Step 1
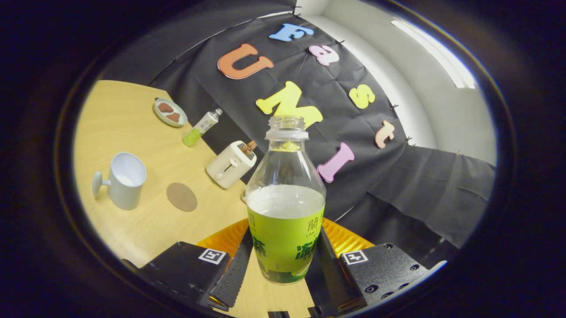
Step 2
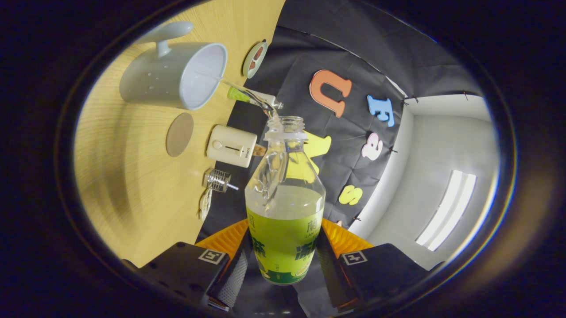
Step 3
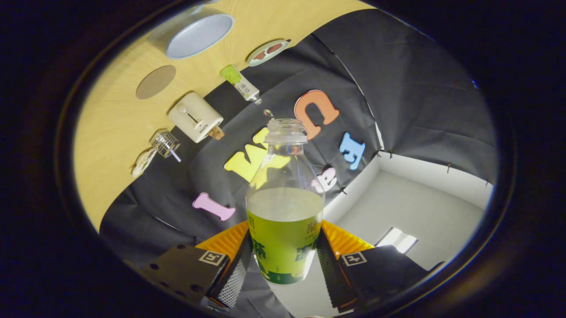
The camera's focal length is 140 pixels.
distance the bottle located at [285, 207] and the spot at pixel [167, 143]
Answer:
22.6 in
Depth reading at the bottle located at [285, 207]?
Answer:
3.3 in
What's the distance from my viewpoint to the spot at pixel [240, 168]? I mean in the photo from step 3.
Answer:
33.7 in
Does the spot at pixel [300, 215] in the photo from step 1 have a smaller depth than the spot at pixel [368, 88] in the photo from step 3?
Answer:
Yes
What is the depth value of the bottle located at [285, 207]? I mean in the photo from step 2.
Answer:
3.4 in
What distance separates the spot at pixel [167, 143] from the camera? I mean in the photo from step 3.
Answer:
16.3 in
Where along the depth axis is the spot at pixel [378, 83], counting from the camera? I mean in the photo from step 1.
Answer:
32.6 in
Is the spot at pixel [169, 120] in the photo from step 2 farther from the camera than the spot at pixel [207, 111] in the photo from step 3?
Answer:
No
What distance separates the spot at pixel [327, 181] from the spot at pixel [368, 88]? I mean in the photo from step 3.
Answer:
38.0 in
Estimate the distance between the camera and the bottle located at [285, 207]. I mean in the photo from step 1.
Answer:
3.3 in
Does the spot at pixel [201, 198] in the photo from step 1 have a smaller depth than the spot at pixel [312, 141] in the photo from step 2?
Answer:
Yes
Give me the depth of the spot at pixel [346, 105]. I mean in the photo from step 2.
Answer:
33.2 in
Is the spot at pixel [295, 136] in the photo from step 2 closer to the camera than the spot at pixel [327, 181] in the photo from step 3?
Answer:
Yes
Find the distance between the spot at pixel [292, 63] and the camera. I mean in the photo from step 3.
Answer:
24.9 in
